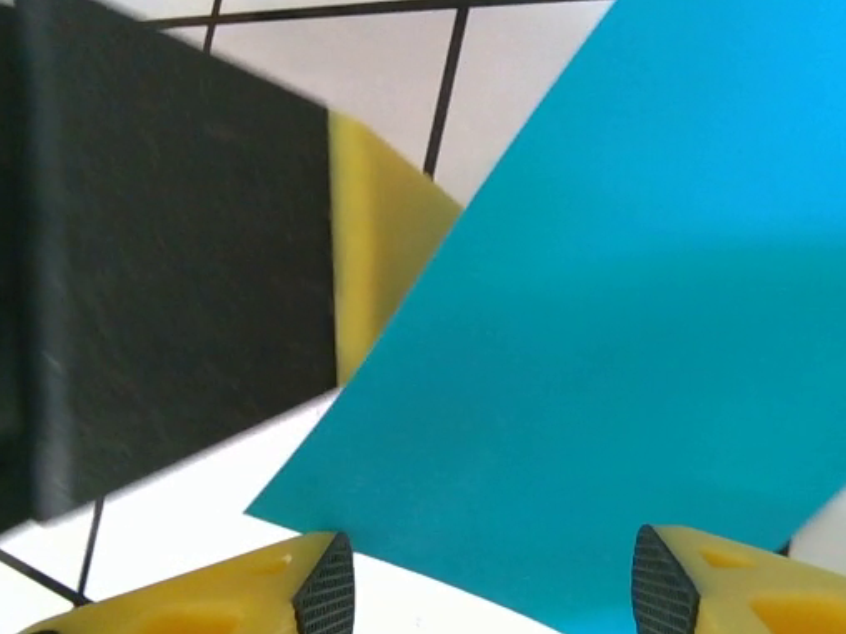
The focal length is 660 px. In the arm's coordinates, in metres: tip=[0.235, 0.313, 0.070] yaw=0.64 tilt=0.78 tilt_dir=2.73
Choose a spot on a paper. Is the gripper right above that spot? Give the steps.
Paper: at (696, 282)
Spot straight below the gripper: (605, 524)
Error right in the picture ≈ 0.023 m
Error up in the picture ≈ 0.050 m
Picture right, in the arm's axes = (cos(yaw), sin(yaw)) = (cos(0.64), sin(0.64)) = (0.802, 0.597)
Picture up, in the arm's axes = (-sin(yaw), cos(yaw)) = (-0.597, 0.802)
Move = error right × picture right + error up × picture up = 0.023 × (0.802, 0.597) + 0.050 × (-0.597, 0.802) = (-0.011, 0.054) m
Target = tip + move = (0.235, 0.313) + (-0.011, 0.054) = (0.224, 0.367) m
Distance to move = √((-0.011)² + 0.054²) = 0.055 m
Lined up (within 0.02 m)? 0.055 ≥ 0.02, so no
